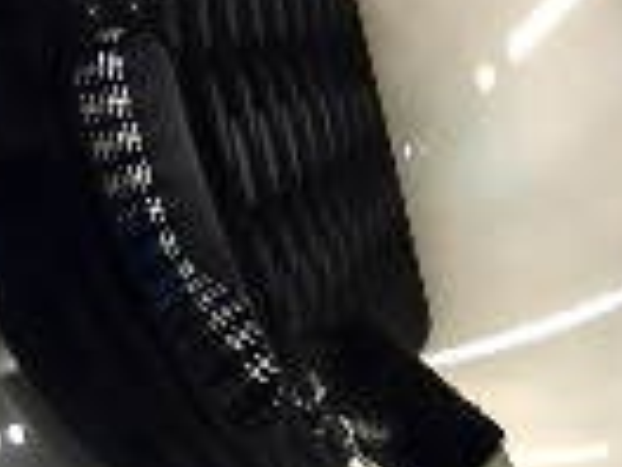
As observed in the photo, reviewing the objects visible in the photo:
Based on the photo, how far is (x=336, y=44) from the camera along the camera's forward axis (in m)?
0.11

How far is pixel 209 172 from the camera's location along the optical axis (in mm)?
82

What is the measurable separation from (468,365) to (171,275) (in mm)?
337

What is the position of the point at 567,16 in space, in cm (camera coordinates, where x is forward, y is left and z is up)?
(7.0, -7.3, 5.7)

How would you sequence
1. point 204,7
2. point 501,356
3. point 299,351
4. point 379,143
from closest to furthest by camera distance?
point 204,7 < point 299,351 < point 379,143 < point 501,356

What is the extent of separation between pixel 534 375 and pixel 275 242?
0.14 m

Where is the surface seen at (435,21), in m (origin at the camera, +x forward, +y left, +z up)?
(0.101, -0.042, 0.071)

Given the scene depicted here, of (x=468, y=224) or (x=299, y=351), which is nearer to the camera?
(x=299, y=351)

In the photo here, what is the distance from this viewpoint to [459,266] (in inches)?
5.86

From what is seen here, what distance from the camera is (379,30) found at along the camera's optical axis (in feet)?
0.39

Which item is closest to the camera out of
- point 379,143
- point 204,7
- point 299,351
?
point 204,7

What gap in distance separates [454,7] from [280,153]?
0.07m

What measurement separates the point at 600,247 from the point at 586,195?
2.1 cm

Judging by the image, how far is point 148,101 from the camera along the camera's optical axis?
1.064 feet

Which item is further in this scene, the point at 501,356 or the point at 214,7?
the point at 501,356

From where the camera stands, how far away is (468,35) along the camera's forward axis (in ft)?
0.31

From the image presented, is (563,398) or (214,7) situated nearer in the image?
(214,7)

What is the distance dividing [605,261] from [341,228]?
0.306 ft

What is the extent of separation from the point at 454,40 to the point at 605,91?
0.173 ft

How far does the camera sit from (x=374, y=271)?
136 millimetres

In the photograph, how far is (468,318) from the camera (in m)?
0.16

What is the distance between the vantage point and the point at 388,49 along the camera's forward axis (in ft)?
0.39

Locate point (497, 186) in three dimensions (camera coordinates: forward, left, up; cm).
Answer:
(11.7, -6.7, 1.4)
